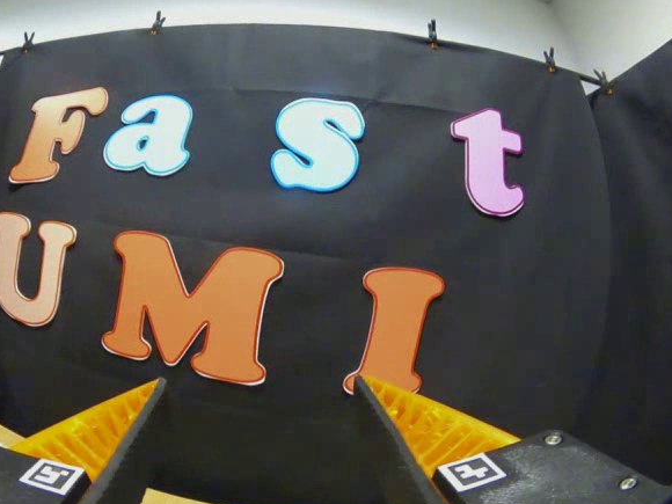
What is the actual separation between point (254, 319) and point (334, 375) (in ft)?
0.582

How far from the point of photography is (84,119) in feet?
2.036

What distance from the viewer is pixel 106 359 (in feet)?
1.952

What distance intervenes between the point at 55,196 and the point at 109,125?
0.706ft

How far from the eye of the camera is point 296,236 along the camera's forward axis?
612 millimetres

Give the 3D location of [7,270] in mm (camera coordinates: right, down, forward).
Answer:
(-714, 70, 573)

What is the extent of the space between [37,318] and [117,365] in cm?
22.4

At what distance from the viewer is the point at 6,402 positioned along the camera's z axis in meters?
0.581

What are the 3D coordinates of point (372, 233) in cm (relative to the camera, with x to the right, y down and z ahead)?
(6.2, -3.4, 61.4)

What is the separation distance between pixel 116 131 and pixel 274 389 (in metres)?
0.666

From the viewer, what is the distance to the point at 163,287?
23.58 inches

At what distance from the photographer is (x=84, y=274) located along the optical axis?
1.953ft

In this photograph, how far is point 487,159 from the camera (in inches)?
24.32

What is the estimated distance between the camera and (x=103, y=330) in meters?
0.595

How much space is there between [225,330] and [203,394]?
0.504 feet

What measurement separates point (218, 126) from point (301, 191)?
8.81 inches

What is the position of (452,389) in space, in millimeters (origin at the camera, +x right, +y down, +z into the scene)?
(221, 282, 605)

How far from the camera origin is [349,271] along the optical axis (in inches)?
24.01
